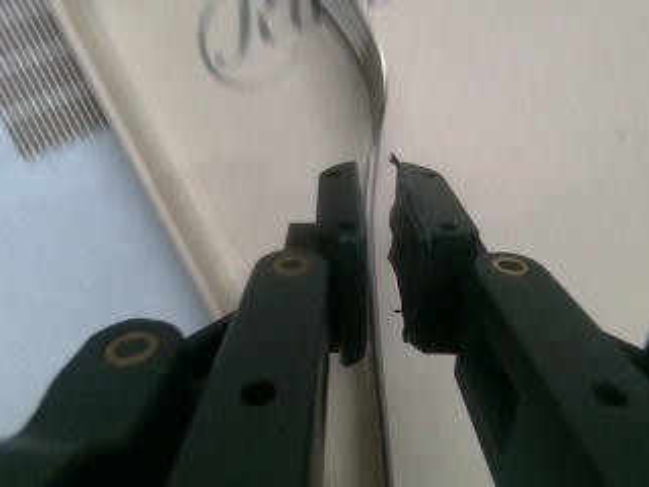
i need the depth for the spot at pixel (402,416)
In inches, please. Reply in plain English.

The camera is 5.2in from the spot at pixel (402,416).

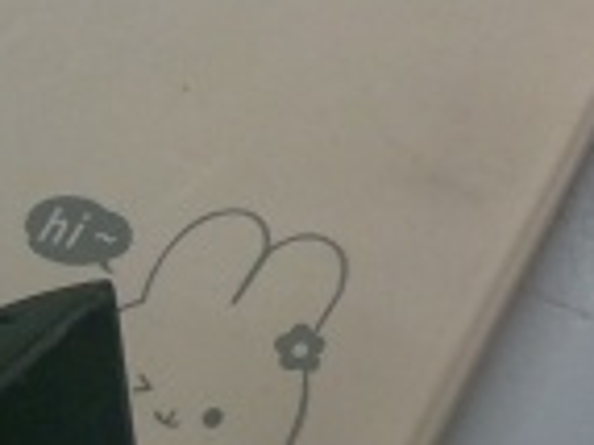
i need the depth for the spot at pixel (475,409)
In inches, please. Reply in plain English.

The camera is 7.4in from the spot at pixel (475,409).

